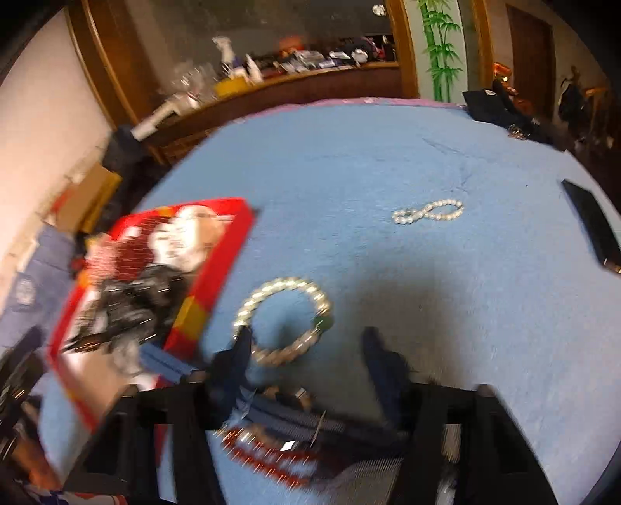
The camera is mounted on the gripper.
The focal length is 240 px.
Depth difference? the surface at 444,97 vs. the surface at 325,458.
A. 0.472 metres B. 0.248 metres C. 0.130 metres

A

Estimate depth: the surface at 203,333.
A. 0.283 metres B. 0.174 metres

B

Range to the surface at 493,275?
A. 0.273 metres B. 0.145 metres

B

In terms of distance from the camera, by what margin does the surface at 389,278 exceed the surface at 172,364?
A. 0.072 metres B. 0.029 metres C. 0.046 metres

C

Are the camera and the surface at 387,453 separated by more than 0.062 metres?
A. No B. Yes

B

